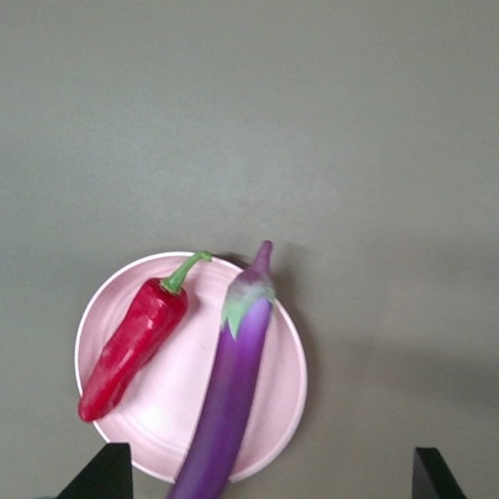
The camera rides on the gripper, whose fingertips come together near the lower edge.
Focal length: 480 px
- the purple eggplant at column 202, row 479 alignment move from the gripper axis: Left 0.065 m / down 0.091 m
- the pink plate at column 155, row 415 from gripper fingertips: 0.285 m
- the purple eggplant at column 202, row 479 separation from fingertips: 0.213 m
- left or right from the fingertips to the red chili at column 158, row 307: Left
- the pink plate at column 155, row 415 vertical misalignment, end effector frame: Down 0.066 m
